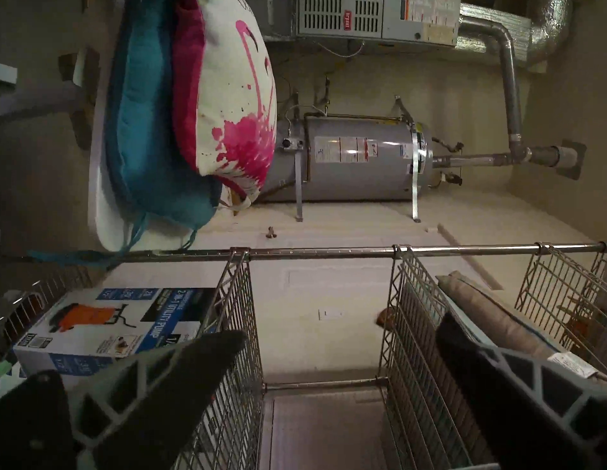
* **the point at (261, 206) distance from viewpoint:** 248.0 cm.
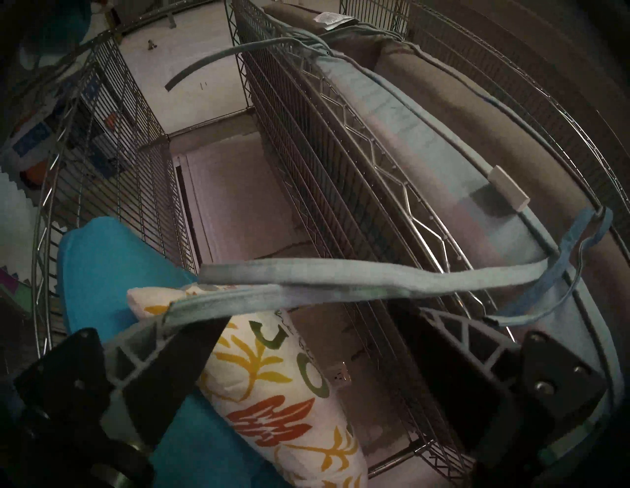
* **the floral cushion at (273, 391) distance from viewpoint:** 19.2 cm.
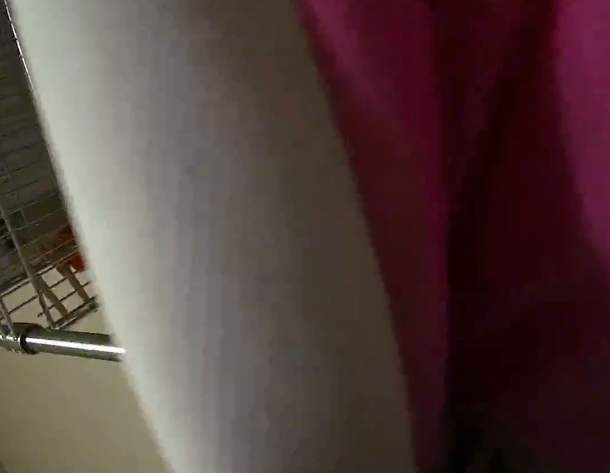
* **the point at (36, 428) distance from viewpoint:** 183.2 cm.
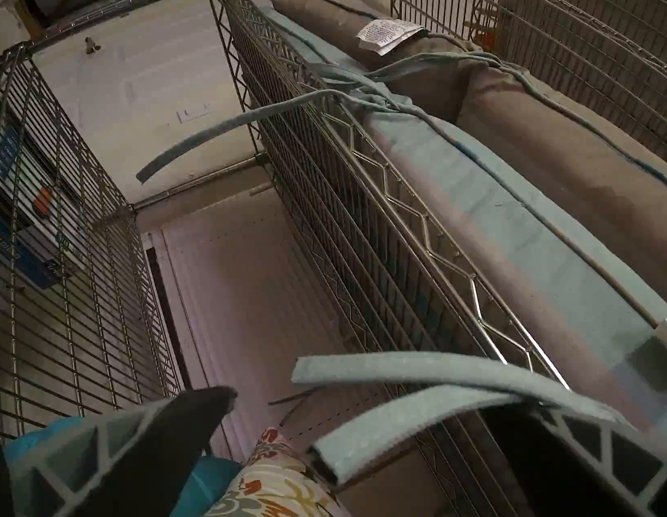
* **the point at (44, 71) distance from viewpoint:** 165.4 cm.
